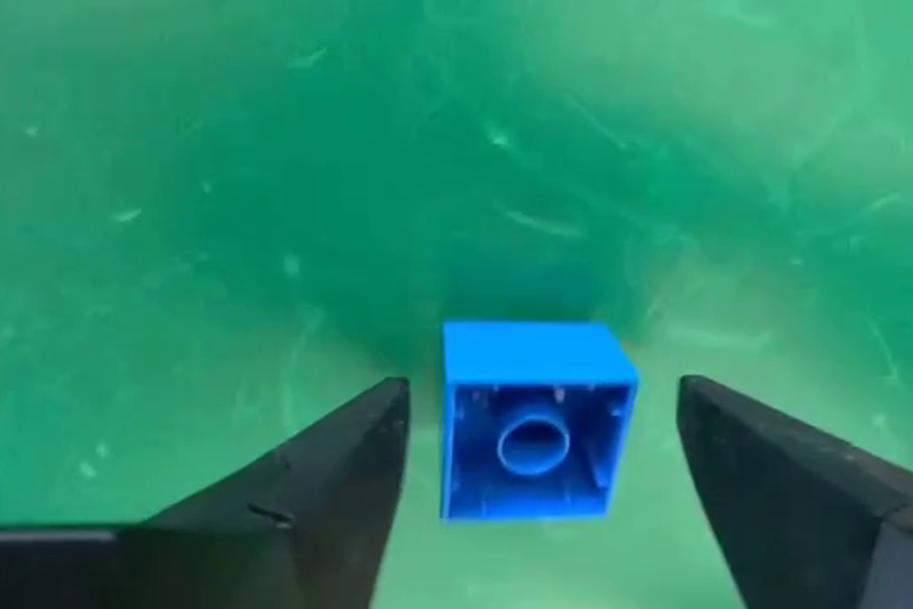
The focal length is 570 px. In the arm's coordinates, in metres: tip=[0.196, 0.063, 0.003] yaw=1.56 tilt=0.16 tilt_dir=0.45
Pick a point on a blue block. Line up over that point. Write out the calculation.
Blue block: at (533, 421)
Where the gripper would land: (560, 408)
Offset right in the picture ≈ -0.006 m
Offset up in the picture ≈ 0.004 m
Picture right, in the arm's axes = (cos(yaw), sin(yaw)) = (cos(1.56), sin(1.56)) = (0.011, 1.000)
Picture up, in the arm's axes = (-sin(yaw), cos(yaw)) = (-1.000, 0.011)
Move = offset right × picture right + offset up × picture up = -0.006 × (0.011, 1.000) + 0.004 × (-1.000, 0.011) = (-0.004, -0.006) m
Goal = tip + move = (0.196, 0.063) + (-0.004, -0.006) = (0.192, 0.057) m
Distance to move = √((-0.004)² + (-0.006)²) = 0.007 m
Lined up to begin with (within 0.02 m)? 0.007 < 0.02, so yes
